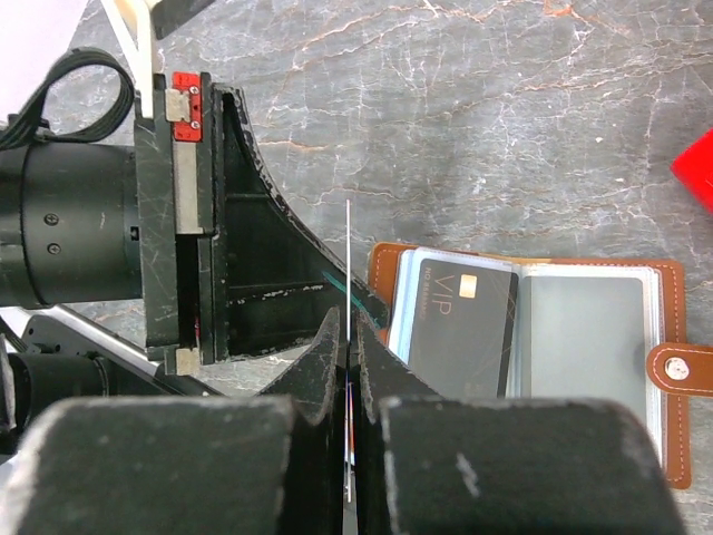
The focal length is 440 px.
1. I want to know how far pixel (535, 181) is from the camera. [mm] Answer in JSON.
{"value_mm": 246}
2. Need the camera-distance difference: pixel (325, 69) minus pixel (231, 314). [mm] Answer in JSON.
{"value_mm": 153}
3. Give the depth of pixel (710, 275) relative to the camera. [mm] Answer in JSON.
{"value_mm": 206}
